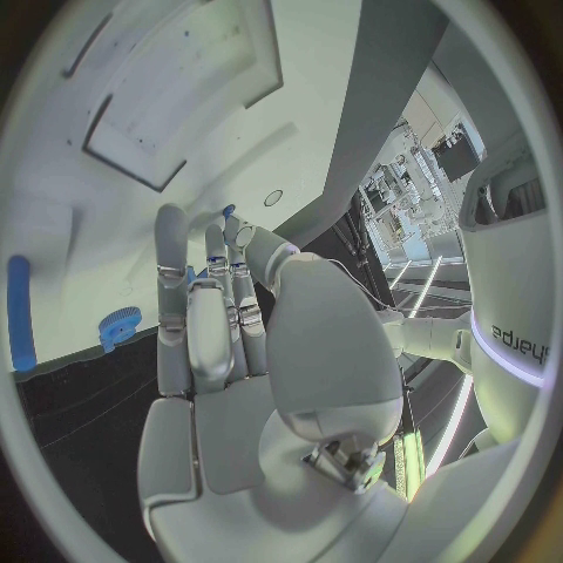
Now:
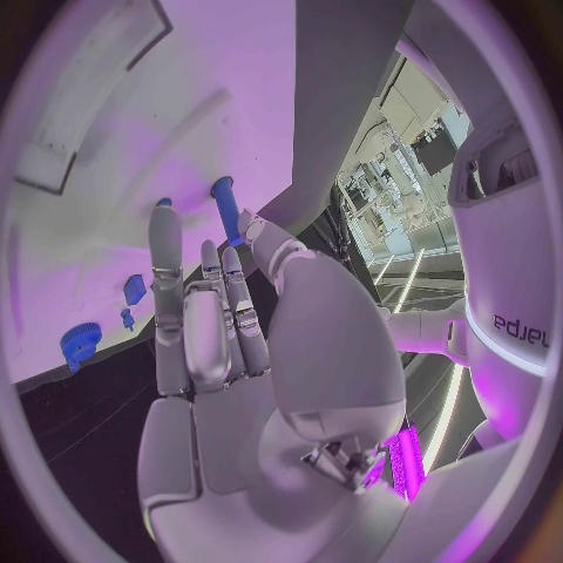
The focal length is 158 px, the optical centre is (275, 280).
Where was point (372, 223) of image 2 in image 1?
[390, 226]
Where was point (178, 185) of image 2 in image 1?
[242, 196]
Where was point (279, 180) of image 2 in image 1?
[314, 191]
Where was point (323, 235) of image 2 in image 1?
[342, 237]
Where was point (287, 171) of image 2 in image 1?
[321, 184]
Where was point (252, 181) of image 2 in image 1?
[294, 193]
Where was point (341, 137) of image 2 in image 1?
[368, 154]
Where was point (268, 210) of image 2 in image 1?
[298, 216]
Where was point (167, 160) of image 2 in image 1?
[240, 176]
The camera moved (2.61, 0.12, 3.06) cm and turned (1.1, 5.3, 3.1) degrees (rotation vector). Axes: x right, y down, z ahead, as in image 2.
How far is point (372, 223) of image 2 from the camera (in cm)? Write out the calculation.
Match in image 1: (390, 226)
Lens distortion: too large to triangulate
Estimated depth: about 325.3 cm
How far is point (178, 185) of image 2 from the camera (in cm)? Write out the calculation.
Match in image 1: (242, 196)
Lens distortion: too large to triangulate
Estimated depth: about 9.2 cm
